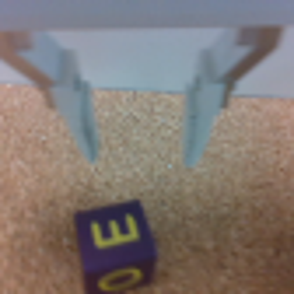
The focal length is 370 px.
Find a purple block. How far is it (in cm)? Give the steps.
Location: (117, 253)
Edges: (83, 255), (151, 241)
Span in the image = sqrt((151 - 83)**2 + (255 - 241)**2) = 69 px
Real span ~ 3.3 cm
Distance = focal length * real span / span in the image = 370 * 3.3 / 69 = 17.7 cm
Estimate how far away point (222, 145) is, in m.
0.281
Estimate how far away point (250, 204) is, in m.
0.244
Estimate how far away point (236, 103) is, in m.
0.318
